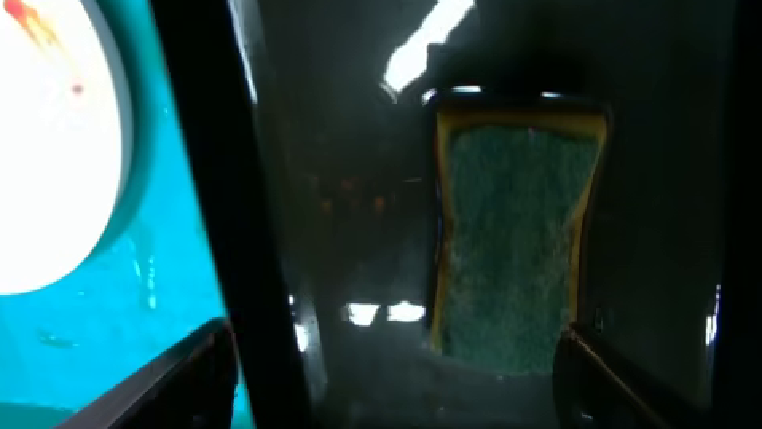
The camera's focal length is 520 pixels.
Prompt: Would the green sponge at (x=514, y=249) be too far for the gripper if its fingertips can move just 4.8cm? Answer yes or no.
Response: yes

Prompt: Okay, so there's the turquoise tray at (x=77, y=305). Is the green sponge at (x=514, y=249) farther from the camera than that, or closer?
Response: closer

Prompt: The green sponge at (x=514, y=249) stays where it is. Does the turquoise tray at (x=77, y=305) need to be moved left or right to reach it?
Response: right

